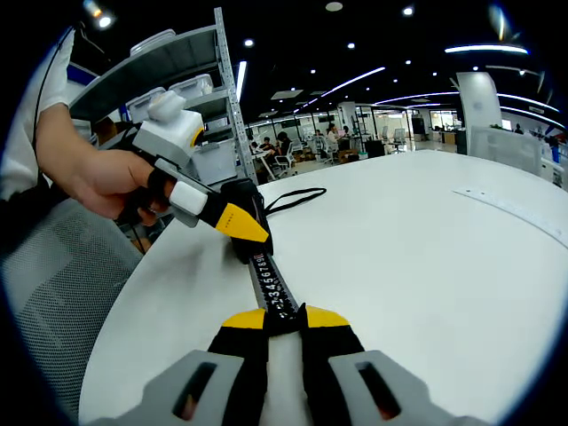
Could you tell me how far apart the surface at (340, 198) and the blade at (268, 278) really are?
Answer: Roughly 22.4cm.
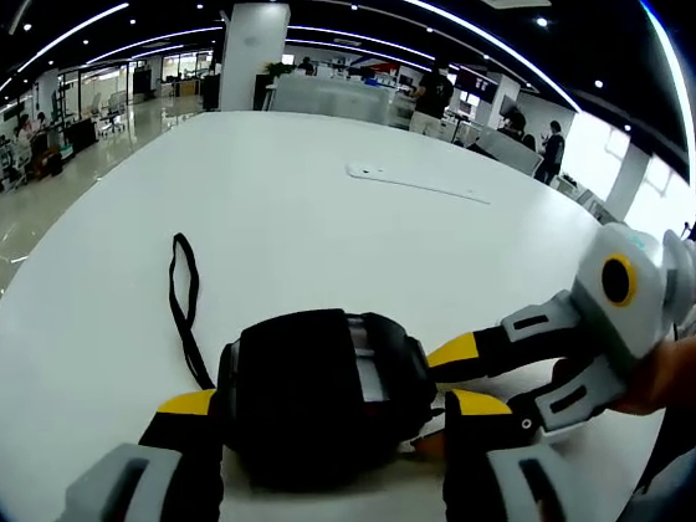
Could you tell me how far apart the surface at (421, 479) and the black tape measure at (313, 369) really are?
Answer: Roughly 11.1cm.
